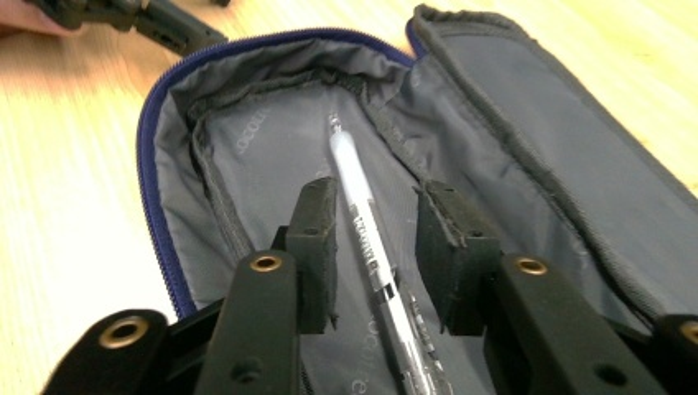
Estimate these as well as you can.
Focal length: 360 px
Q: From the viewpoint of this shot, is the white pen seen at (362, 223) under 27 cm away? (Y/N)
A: Y
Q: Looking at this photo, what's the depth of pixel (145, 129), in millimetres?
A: 124 mm
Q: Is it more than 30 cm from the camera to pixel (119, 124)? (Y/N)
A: N
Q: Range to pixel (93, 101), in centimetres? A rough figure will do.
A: 19 cm
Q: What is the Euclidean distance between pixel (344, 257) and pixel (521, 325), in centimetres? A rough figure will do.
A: 10 cm
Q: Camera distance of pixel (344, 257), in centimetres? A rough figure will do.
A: 15 cm
